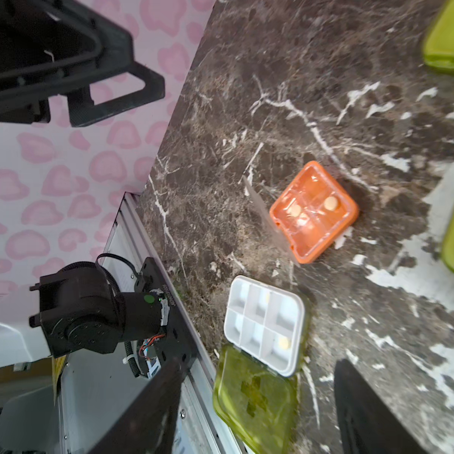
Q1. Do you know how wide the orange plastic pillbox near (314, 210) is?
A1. Approx. 6.3 centimeters

